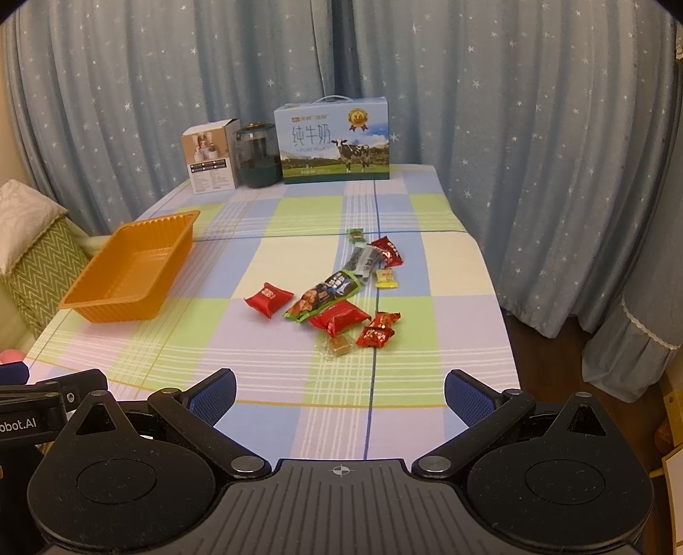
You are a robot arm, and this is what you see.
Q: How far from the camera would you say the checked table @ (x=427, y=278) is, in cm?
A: 46.4
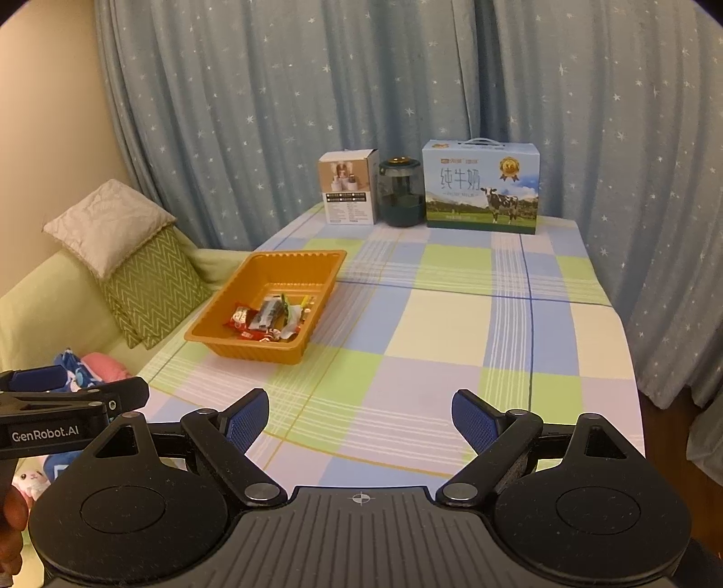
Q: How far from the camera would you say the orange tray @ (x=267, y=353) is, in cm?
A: 48.1
